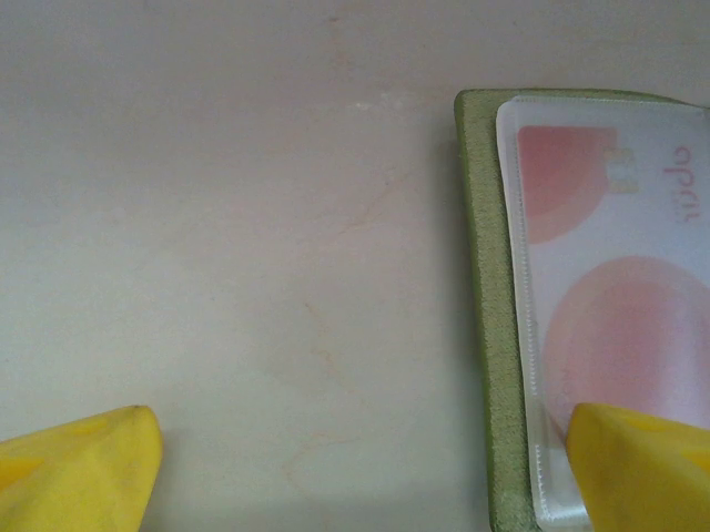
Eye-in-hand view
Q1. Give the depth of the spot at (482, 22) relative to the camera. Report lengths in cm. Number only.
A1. 12.6

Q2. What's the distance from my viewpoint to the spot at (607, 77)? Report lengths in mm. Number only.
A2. 128

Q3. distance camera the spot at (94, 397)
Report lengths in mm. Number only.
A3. 104

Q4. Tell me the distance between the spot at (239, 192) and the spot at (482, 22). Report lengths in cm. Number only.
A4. 8.6

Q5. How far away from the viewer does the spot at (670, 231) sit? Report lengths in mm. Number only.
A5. 112

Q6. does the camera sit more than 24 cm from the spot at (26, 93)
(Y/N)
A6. N.

